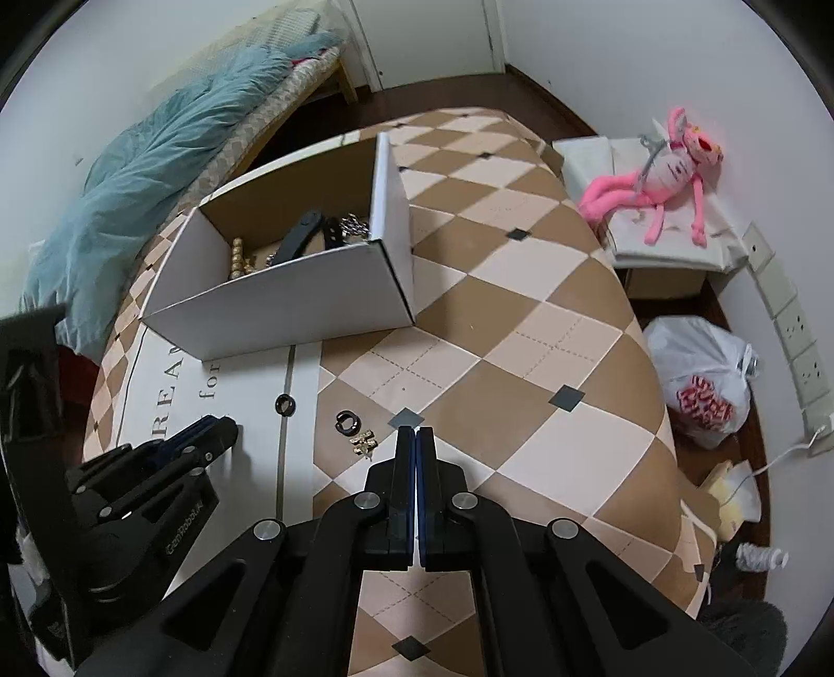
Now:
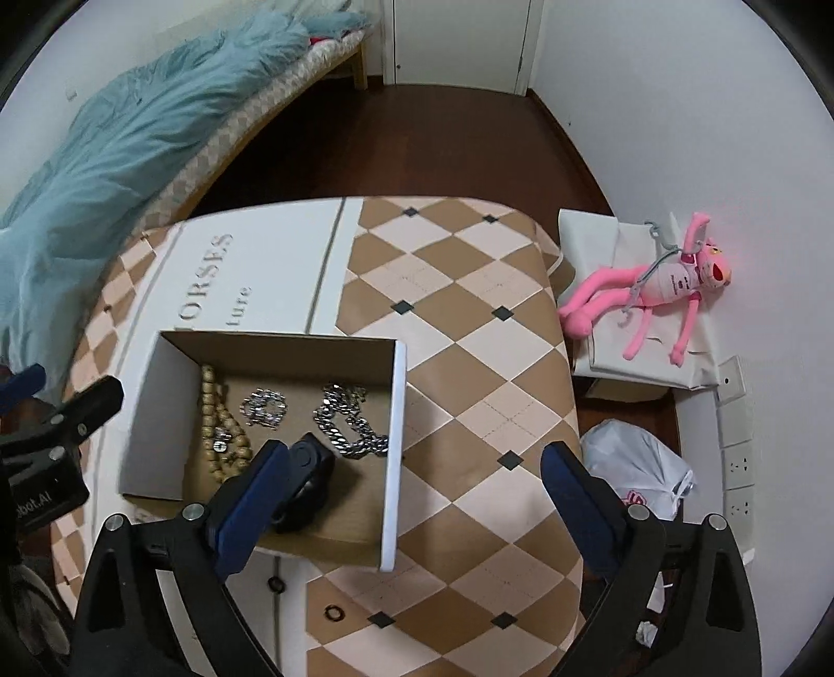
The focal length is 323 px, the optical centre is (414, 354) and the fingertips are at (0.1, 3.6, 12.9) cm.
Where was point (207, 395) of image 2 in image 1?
[235, 255]
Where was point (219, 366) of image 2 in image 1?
[246, 241]
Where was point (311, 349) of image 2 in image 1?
[311, 173]
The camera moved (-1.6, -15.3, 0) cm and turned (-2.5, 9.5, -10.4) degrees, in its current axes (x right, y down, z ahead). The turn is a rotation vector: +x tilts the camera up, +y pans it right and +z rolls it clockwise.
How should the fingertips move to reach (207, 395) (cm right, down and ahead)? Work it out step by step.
Same point in image 1: (235, 255)
Lens distortion: too large to triangulate
Depth ≈ 20.2 cm
Right of the camera ≈ -15.3 cm
Down from the camera ≈ 3.0 cm
From the fingertips = (right, down, depth) − fingertips = (-15.3, 3.0, 20.2) − (0.1, 3.6, 12.9) = (-15.4, -0.6, 7.3) cm
Would closing now pinch that exact spot? no
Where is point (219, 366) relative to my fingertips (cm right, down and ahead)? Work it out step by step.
Same point in image 1: (246, 241)
Lens distortion: too large to triangulate
Depth ≈ 21.5 cm
Right of the camera ≈ -15.0 cm
Down from the camera ≈ 0.9 cm
From the fingertips = (right, down, depth) − fingertips = (-15.0, 0.9, 21.5) − (0.1, 3.6, 12.9) = (-15.1, -2.7, 8.6) cm
Would closing now pinch that exact spot? no
